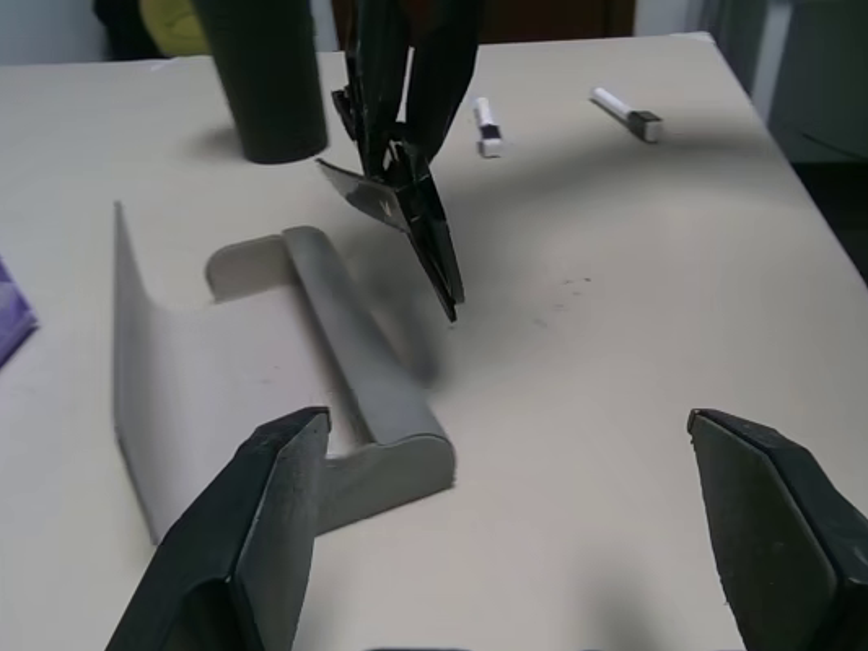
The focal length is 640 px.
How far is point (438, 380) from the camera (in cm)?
24.1
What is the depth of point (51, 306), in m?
0.307
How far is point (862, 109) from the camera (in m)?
1.986
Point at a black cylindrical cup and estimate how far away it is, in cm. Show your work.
Location: (269, 82)
Endpoints: (221, 83), (318, 70)
Apparent span = √((318 - 221)² + (83 - 70)²) = 98 px
Actual span ≈ 6.3 cm
Distance from the camera = focal length · actual span / apparent span = 640 · 6.3 / 98 = 41.1 cm
